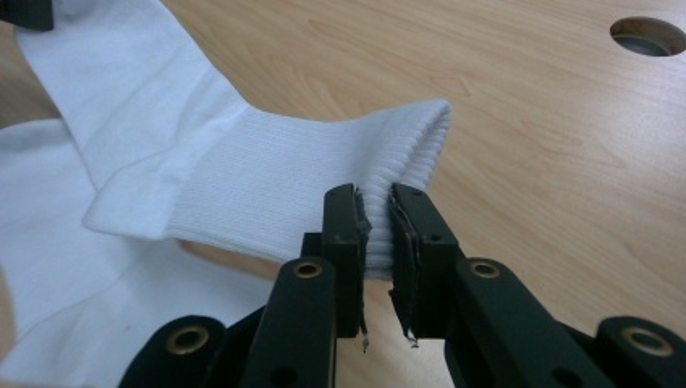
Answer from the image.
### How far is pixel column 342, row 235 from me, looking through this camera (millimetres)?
78 mm.

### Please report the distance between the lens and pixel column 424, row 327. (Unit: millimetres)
76 mm.

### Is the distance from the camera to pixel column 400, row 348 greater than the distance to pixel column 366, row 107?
Nope.

